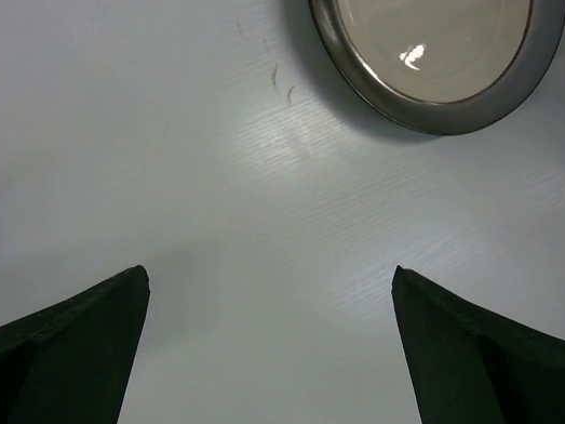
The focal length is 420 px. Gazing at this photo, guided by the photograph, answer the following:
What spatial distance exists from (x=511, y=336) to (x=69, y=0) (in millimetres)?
315

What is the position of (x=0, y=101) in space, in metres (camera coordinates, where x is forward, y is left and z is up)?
(0.275, 0.182, 0.071)

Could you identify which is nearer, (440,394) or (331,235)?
(440,394)

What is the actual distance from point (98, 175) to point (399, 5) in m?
0.26

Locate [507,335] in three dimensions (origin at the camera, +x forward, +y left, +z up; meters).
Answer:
(0.083, -0.045, -0.025)

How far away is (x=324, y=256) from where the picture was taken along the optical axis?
1.122 ft

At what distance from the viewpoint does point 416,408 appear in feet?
1.25

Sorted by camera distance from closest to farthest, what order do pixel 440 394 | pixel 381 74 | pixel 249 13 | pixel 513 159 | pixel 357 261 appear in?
1. pixel 440 394
2. pixel 249 13
3. pixel 381 74
4. pixel 357 261
5. pixel 513 159

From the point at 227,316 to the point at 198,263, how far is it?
0.05 meters

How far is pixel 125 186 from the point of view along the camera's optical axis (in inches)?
11.77

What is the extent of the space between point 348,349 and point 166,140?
22.4 cm

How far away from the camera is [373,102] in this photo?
31.3 centimetres

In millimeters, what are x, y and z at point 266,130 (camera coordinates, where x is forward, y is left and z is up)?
(320, 12, 61)

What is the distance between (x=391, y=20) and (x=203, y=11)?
143 millimetres

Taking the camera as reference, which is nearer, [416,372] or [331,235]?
[416,372]

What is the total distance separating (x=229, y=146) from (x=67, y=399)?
23.8cm

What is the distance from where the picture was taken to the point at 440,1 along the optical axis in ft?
1.11

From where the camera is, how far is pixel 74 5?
28.1 centimetres

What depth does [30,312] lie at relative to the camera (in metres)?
0.29

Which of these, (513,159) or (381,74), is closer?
(381,74)

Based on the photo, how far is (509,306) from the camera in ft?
1.29

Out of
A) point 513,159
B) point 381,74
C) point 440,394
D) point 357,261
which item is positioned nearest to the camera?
point 440,394

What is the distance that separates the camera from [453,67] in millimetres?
348
